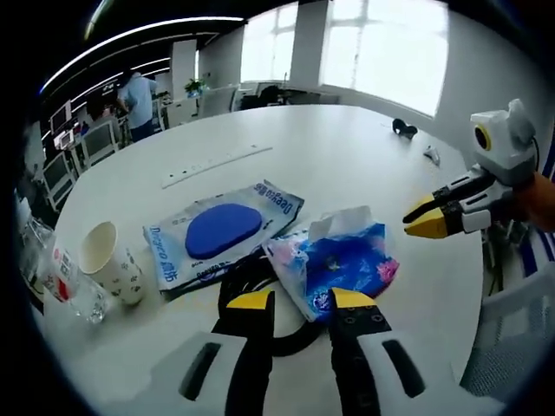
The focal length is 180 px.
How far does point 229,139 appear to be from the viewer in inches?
20.19

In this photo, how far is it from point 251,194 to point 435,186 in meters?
0.491

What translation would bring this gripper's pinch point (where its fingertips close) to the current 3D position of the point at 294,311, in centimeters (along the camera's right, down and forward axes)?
(0.2, 4.7, 4.1)

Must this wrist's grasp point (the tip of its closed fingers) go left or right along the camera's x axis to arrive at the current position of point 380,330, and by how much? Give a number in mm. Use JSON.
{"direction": "right", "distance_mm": 42}

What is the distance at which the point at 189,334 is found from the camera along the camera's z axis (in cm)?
13.0

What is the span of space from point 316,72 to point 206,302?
9.882 ft

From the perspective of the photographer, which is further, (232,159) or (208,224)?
(232,159)

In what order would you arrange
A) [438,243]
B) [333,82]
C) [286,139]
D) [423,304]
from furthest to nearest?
[333,82] > [286,139] > [438,243] > [423,304]

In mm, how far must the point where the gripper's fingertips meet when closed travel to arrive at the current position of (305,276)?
18

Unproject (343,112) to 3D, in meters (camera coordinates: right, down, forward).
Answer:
(0.331, -0.692, 1.086)

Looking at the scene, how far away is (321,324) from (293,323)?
1.05 inches

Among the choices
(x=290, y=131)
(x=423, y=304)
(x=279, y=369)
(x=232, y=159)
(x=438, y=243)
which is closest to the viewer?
(x=279, y=369)

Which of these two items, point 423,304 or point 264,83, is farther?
point 264,83

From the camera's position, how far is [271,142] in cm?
49.7

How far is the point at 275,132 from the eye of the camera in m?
0.578

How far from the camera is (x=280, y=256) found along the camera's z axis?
166 millimetres

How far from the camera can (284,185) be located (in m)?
0.330

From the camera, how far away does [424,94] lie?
1.408m

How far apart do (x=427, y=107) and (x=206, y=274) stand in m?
2.477

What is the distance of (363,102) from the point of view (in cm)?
197.6

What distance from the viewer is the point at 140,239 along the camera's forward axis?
0.205 m

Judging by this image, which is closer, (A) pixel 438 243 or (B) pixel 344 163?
(A) pixel 438 243

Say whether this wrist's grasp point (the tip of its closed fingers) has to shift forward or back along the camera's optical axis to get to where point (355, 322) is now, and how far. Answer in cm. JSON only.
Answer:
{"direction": "back", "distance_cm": 4.9}

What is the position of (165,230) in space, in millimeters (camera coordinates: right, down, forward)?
(-178, 22, 205)

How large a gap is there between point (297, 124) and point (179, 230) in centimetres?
62.6

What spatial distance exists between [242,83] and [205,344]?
14.944 feet

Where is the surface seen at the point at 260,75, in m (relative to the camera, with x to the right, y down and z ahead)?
(-0.713, -2.835, 2.948)
